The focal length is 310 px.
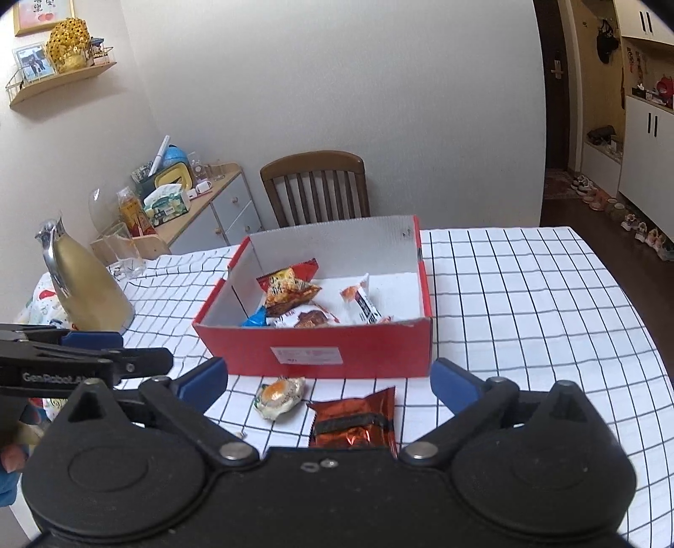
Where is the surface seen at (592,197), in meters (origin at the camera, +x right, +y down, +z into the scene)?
(2.073, -0.706, 1.767)

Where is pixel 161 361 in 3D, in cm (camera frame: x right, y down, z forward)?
(-11.0, 4.8, 18.0)

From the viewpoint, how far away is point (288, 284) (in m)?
0.444

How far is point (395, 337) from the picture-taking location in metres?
0.305

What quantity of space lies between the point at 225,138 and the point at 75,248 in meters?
0.871

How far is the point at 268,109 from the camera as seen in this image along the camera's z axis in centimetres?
104.8

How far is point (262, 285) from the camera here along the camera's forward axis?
518 millimetres

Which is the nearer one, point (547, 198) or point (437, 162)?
point (437, 162)

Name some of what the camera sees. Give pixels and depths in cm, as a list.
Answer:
- red box [358, 350]: 32.8 cm
- white bar packet [362, 304]: 40.2 cm
- gold jug [84, 291]: 46.9 cm
- orange chip bag [291, 289]: 44.4 cm
- shiny red-brown packet [354, 422]: 28.2 cm
- round yellow cake packet [280, 394]: 34.1 cm

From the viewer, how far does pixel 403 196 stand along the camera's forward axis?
121.3 cm

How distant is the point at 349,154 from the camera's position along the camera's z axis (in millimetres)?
1036

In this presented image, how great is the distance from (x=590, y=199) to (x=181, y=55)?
280.1 cm

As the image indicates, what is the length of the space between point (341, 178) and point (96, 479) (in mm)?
1212

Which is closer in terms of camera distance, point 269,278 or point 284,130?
point 269,278

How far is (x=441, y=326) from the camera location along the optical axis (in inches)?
16.04

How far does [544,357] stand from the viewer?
32.2cm

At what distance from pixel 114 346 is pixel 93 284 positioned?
427 millimetres

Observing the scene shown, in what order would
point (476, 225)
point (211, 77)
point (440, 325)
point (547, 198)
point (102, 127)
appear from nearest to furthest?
point (440, 325) < point (102, 127) < point (211, 77) < point (476, 225) < point (547, 198)
